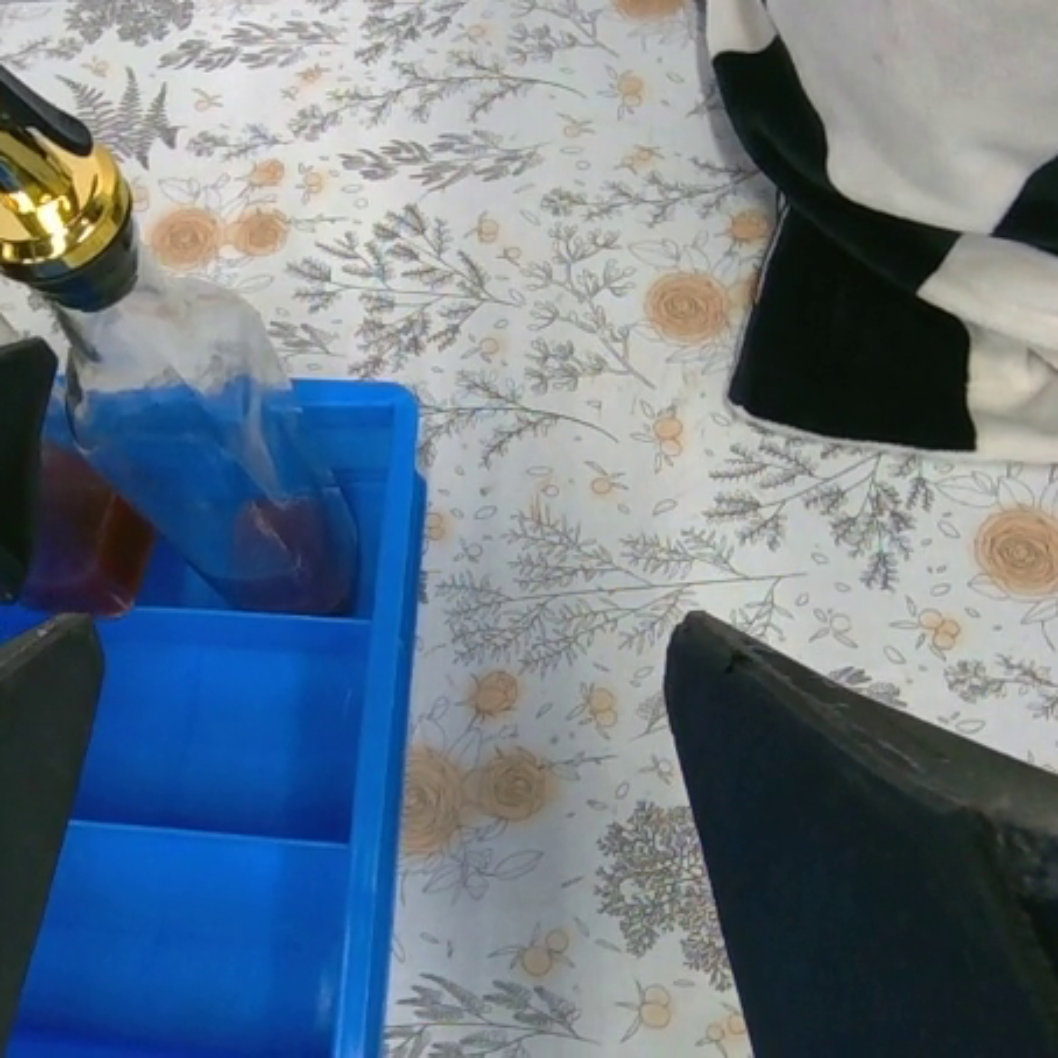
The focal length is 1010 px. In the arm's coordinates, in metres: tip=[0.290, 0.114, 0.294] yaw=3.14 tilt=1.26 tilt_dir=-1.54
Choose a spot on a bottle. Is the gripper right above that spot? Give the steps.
Bottle: at (178, 388)
Spot straight below the gripper: (477, 810)
Offset right in the image ≈ -0.063 m
Offset up in the image ≈ 0.088 m
Image right, in the arm's axes = (cos(yaw), sin(yaw)) = (cos(3.14), sin(3.14)) = (-1.000, 0.002)
Image up, in the arm's axes = (-sin(yaw), cos(yaw)) = (-0.002, -1.000)
Move = offset right × image right + offset up × image up = -0.063 × (-1.000, 0.002) + 0.088 × (-0.002, -1.000) = (0.063, -0.088) m
Target = tip + move = (0.290, 0.114) + (0.063, -0.088) = (0.353, 0.026) m
Length of the move = √(0.063² + (-0.088)²) = 0.108 m
Lined up (within 0.02 m)? 0.108 ≥ 0.02, so no
